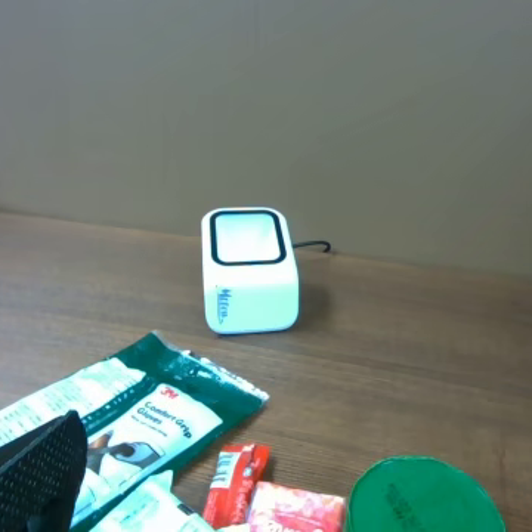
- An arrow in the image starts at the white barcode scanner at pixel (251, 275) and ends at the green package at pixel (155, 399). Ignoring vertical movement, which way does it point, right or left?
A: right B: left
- B: left
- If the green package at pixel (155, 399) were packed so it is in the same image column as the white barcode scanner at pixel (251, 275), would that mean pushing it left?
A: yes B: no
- B: no
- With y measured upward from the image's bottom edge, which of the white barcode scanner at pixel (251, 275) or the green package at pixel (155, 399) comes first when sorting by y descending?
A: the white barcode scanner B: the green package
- A: the white barcode scanner
